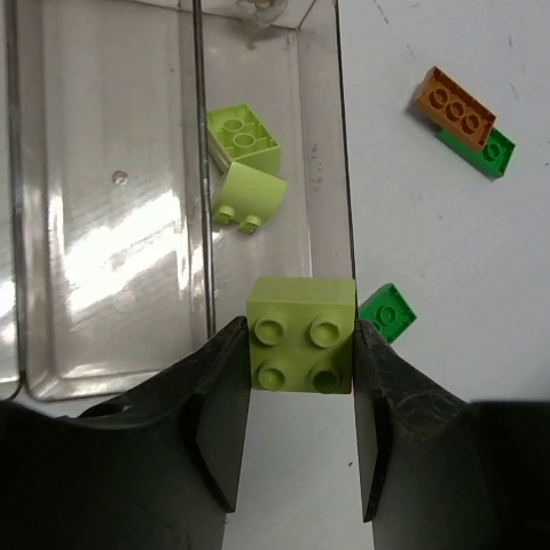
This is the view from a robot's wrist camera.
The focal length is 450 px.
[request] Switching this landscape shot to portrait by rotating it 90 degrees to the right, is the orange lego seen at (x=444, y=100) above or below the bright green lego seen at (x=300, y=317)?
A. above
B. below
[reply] B.
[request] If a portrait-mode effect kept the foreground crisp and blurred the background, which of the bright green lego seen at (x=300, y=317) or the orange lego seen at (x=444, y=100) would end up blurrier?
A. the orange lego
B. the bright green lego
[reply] A.
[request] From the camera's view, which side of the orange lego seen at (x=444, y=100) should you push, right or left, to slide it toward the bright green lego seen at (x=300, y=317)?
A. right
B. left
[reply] A.
